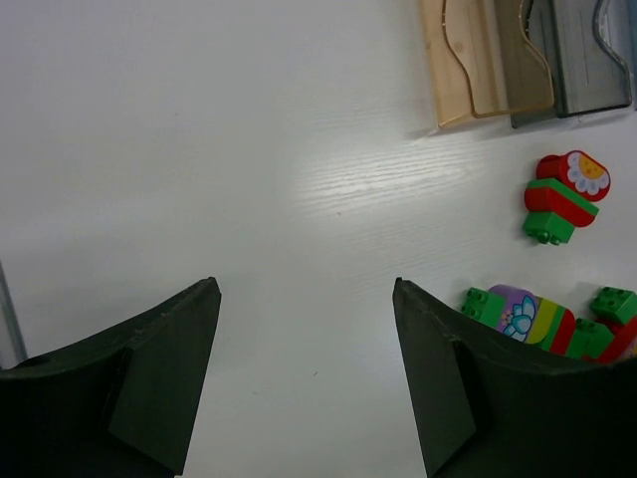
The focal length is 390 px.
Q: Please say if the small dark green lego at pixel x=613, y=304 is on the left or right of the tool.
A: right
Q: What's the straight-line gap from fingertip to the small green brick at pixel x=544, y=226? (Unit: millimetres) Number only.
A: 319
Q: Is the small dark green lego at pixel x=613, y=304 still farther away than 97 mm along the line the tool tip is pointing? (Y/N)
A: Y
